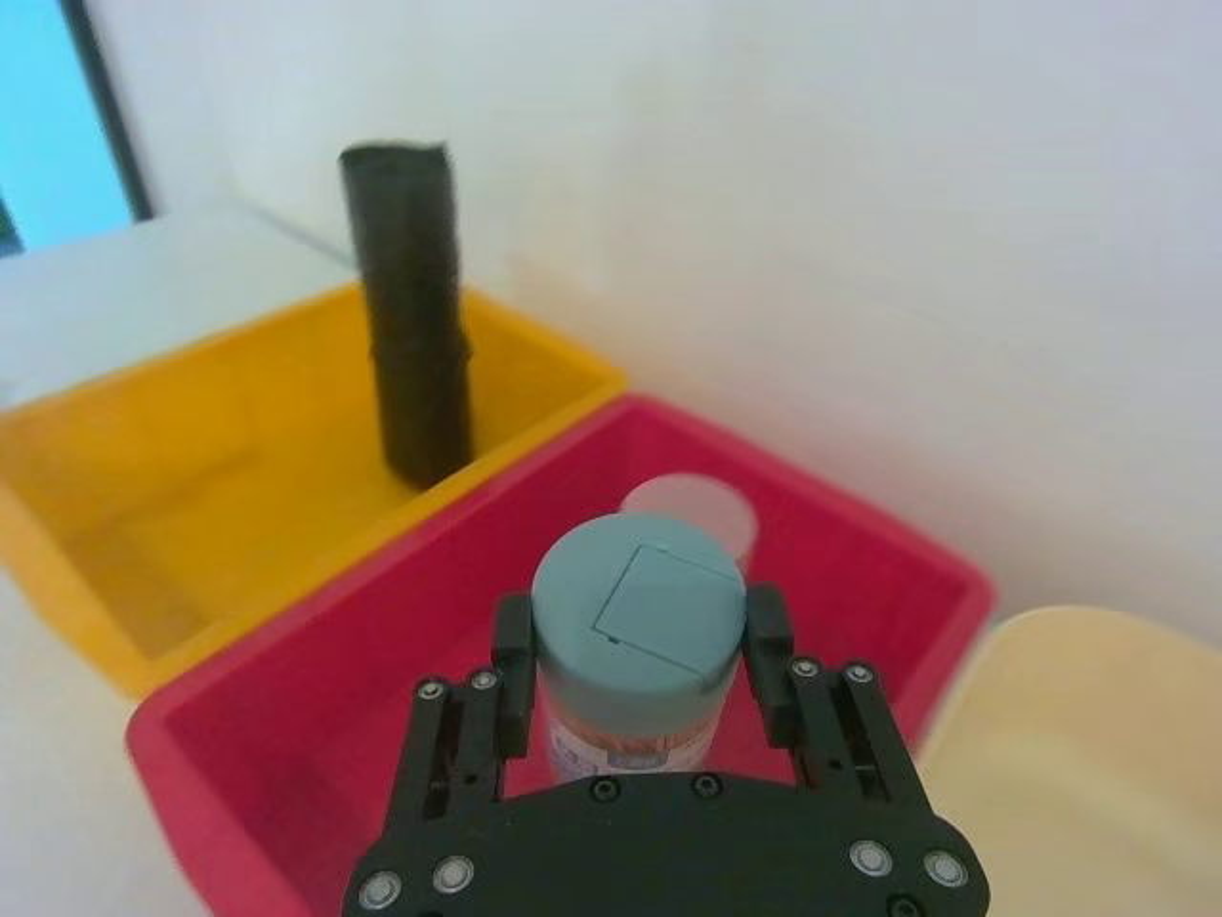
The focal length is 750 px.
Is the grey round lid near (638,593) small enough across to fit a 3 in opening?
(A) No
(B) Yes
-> B
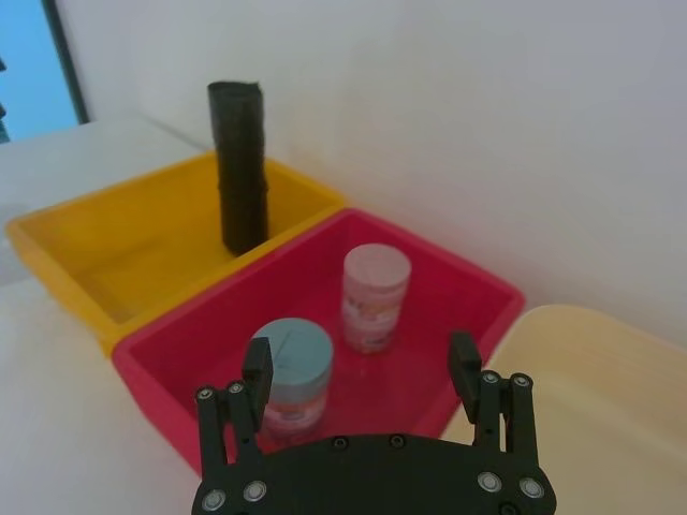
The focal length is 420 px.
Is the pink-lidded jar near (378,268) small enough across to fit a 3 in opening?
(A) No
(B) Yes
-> B
